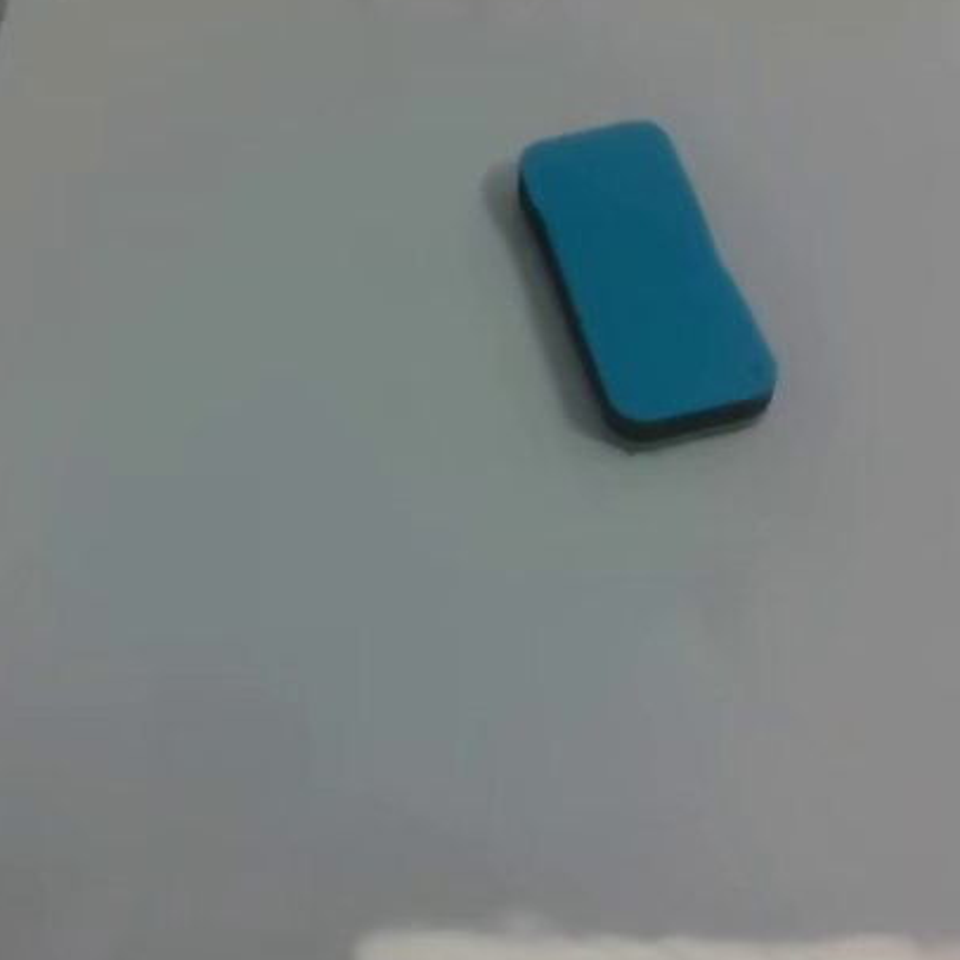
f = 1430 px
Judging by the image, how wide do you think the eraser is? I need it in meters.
0.050 m.

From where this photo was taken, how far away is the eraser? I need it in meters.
0.425 m.

